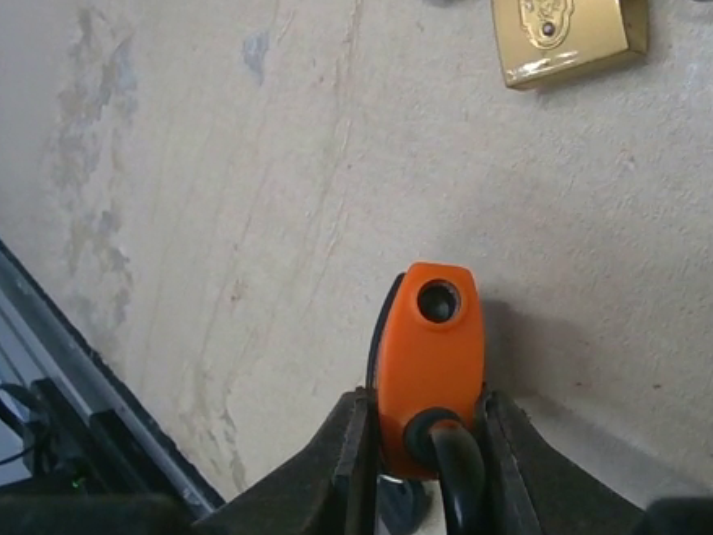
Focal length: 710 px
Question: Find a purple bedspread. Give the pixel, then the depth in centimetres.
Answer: I'd need a view that shows the purple bedspread, and this one doesn't.

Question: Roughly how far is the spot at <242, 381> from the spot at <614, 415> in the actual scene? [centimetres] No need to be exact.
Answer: approx. 16 cm

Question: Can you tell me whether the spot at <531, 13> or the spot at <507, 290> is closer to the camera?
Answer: the spot at <531, 13>

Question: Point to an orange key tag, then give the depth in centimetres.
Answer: <432, 339>, 14 cm

